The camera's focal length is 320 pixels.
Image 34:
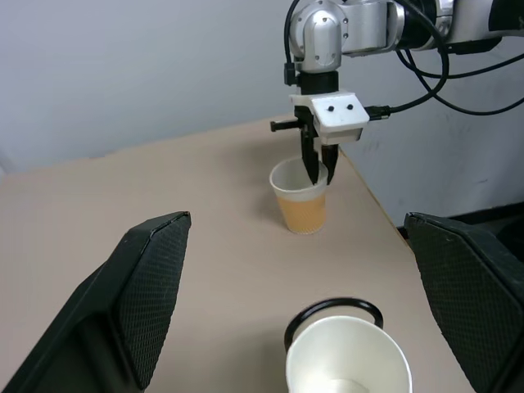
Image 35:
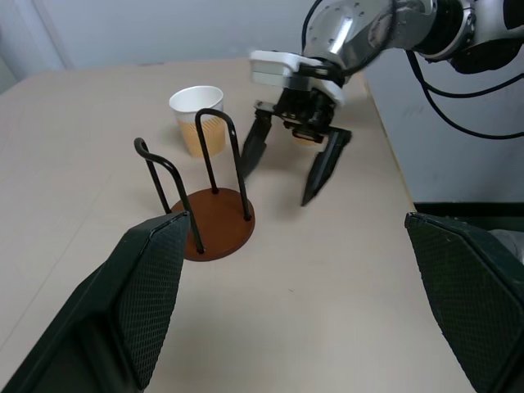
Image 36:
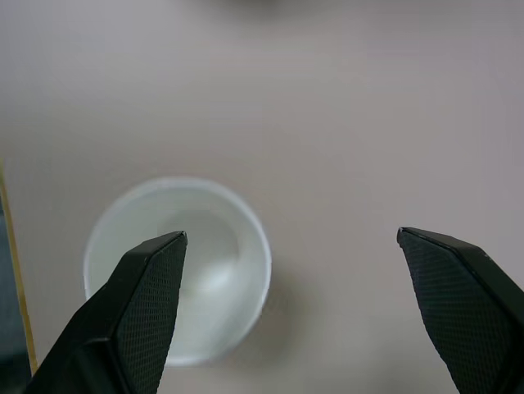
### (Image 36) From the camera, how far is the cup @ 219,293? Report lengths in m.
0.187 m

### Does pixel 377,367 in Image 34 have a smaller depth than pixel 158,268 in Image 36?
no

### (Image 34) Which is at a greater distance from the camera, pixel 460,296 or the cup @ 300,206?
the cup @ 300,206

